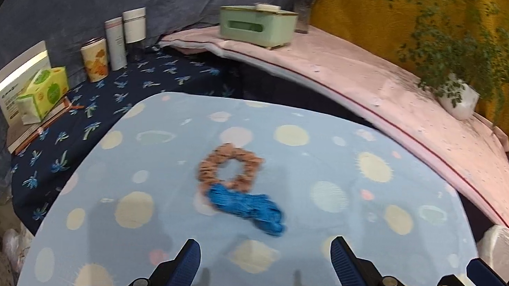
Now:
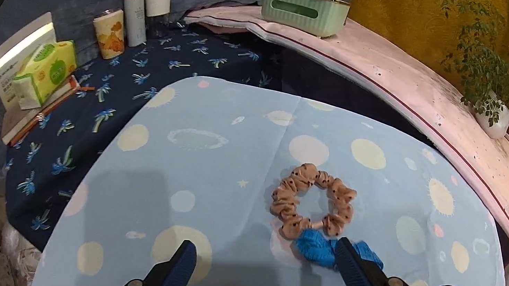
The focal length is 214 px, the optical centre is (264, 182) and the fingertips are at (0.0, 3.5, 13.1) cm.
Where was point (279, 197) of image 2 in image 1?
[201, 166]
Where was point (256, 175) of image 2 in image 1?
[192, 156]
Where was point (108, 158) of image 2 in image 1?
[93, 155]
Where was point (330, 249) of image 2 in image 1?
[230, 196]
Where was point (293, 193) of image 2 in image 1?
[212, 164]
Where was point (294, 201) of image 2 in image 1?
[212, 168]
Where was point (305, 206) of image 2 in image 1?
[224, 174]
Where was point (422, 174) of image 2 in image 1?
[351, 149]
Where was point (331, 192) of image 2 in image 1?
[243, 161]
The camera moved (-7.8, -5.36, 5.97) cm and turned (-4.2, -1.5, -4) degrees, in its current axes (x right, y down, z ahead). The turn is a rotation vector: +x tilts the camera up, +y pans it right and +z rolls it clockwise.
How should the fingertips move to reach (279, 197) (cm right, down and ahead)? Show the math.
In image 1: (201, 166)
Lens distortion: small
Without the rotation = (201, 166) rotated by (4.2, 1.5, 4) degrees = (208, 146)
Parallax in x = 208 - 279 = -71 px
Pixels from centre = 208 - 264 = -56 px
Depth = (focal length * move right - pixels from centre * move ahead) / parallax = (214 * (-7.8) - (-56) * 5.97) / (-71) = (-1669.2 - (-334.32)) / (-71) = -1334.88 / (-71) = 18.8 cm
Right of the camera = (x - centre x) * depth / focal length = (279 - 264) * 18.8 / 214 = 1.3 cm
Down from the camera = (y - centre y) * depth / focal length = (197 - 182) * 18.8 / 214 = 1.3 cm
From the fingertips = (right, down, depth) - fingertips = (1.3, 1.3, 18.8) - (0.0, 3.5, 13.1) = (1.3, -2.2, 5.7) cm
Between the fingers? no
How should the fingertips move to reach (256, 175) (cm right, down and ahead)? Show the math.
In image 1: (192, 156)
Lens distortion: too large to triangulate
Depth: about 21.0 cm
Right of the camera = (x - centre x) * depth / focal length = (256 - 264) * 21.0 / 214 = -0.8 cm
Down from the camera = (y - centre y) * depth / focal length = (175 - 182) * 21.0 / 214 = -0.7 cm
From the fingertips = (right, down, depth) - fingertips = (-0.8, -0.7, 21.0) - (0.0, 3.5, 13.1) = (-0.8, -4.2, 7.9) cm
Between the fingers? no
